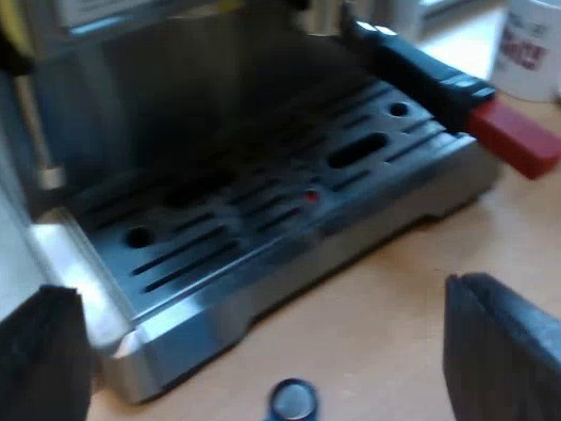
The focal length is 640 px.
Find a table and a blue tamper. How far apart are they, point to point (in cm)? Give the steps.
Table: pixel (399, 286), depth ≈ 44.5 cm
Blue tamper: pixel (293, 401), depth ≈ 37.7 cm
Offset in the image plane ≈ 9.6 cm
Depth offset = 44.5 - 37.7 = 6.8 cm
Total distance = sqrt(offset in the image plane^2 + depth offset^2) = sqrt(9.6^2 + 6.8^2) = 11.8 cm
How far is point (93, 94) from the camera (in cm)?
40.2
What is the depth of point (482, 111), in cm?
33.2
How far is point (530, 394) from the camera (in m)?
0.088
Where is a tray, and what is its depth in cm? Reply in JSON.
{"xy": [218, 270], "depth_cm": 38.7}
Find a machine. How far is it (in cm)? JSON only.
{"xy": [165, 73], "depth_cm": 42.6}
